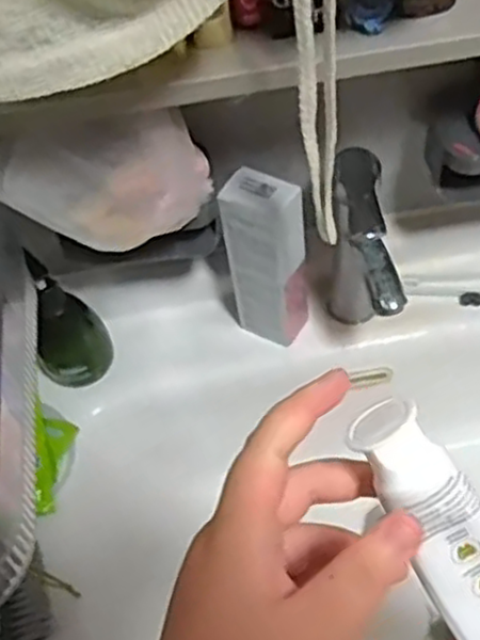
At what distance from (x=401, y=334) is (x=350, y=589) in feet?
1.753

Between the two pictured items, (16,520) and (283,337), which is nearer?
(16,520)

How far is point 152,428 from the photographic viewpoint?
0.765 m

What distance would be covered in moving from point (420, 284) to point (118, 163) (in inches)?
13.26

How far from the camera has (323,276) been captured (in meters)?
0.754

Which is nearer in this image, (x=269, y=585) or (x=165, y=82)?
(x=269, y=585)

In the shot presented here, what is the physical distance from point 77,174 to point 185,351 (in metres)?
0.258

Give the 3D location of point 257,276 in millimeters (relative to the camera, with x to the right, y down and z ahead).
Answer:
(17, -37, 667)

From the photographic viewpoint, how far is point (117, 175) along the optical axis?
570 mm

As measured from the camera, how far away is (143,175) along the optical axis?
1.890 feet

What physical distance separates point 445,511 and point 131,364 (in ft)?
1.768

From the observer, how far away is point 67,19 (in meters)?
0.416

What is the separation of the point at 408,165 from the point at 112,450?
39.6cm

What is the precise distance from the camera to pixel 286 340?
2.398ft

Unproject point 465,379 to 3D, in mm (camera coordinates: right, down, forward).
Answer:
(226, 59, 727)

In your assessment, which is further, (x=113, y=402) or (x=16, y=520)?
(x=113, y=402)

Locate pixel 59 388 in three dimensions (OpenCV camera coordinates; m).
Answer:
(-0.171, 0.068, 0.724)

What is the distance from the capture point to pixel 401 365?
731 mm

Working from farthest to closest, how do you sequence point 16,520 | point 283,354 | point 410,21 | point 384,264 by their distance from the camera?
1. point 283,354
2. point 384,264
3. point 410,21
4. point 16,520

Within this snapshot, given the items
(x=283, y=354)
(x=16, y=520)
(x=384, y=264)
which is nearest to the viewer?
(x=16, y=520)

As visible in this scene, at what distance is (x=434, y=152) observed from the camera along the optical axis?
2.130ft

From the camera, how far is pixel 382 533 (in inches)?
8.85

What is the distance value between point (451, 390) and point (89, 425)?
36.1cm
